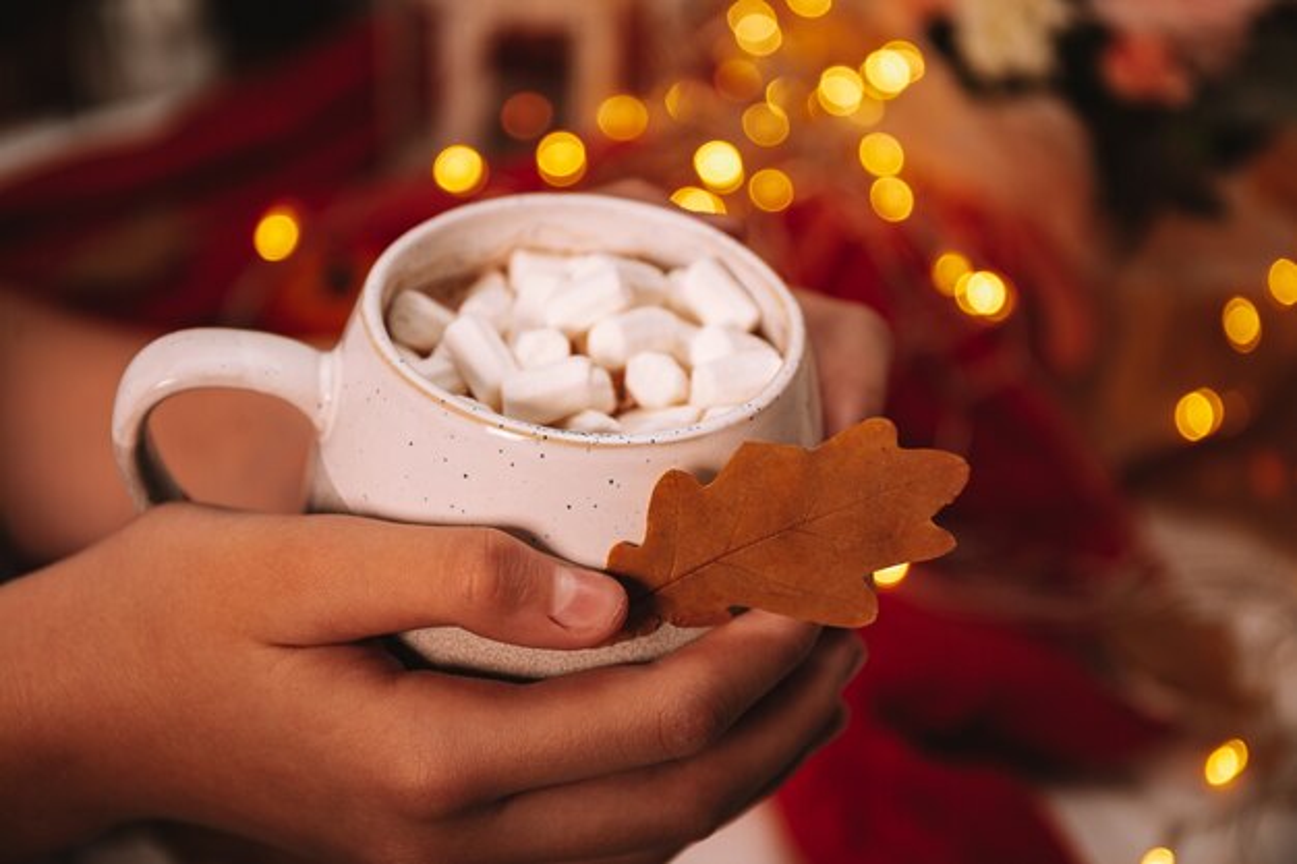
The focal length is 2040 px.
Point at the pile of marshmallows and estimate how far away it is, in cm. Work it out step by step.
Position in the image: (591, 340)
Edges: (388, 328), (777, 353)
Apparent size = √((777 - 388)² + (353 - 328)²) = 390 px
Real size ≈ 8.1 cm
Depth = focal length · real size / apparent size = 2040 · 8.1 / 390 = 42.4 cm
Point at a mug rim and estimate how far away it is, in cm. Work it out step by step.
Position in the image: (564, 434)
Edges: (361, 297), (804, 347)
Apparent size = √((804 - 361)² + (347 - 297)²) = 446 px
Real size ≈ 8.9 cm
Depth = focal length · real size / apparent size = 2040 · 8.9 / 446 = 40.7 cm
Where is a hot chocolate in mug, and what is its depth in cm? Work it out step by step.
Position in the image: (467, 438)
Edges: (112, 425), (815, 394)
Apparent size = √((815 - 112)² + (425 - 394)²) = 704 px
Real size ≈ 14.0 cm
Depth = focal length · real size / apparent size = 2040 · 14.0 / 704 = 40.6 cm
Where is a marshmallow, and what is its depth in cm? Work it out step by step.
Position in the image: (632, 334)
Edges: (587, 349), (682, 322)
Apparent size = √((682 - 587)² + (349 - 322)²) = 99 px
Real size ≈ 2.0 cm
Depth = focal length · real size / apparent size = 2040 · 2.0 / 99 = 41.2 cm
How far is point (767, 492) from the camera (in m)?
0.397
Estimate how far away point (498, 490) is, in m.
0.391
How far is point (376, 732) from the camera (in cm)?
40.9
